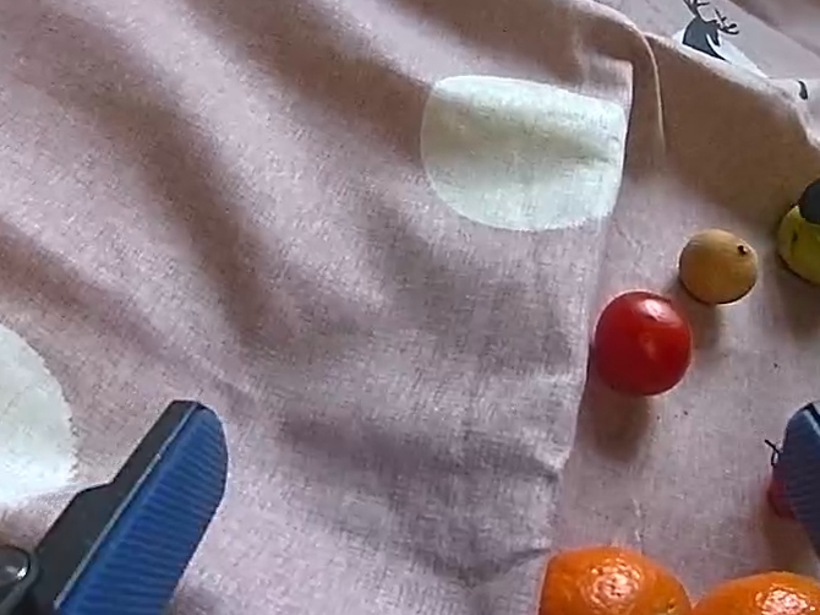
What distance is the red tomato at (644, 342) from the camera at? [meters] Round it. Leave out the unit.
0.21

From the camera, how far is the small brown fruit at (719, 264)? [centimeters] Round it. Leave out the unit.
24

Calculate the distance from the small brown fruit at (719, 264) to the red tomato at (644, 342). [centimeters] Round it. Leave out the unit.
5

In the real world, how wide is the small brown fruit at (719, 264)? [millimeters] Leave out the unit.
27

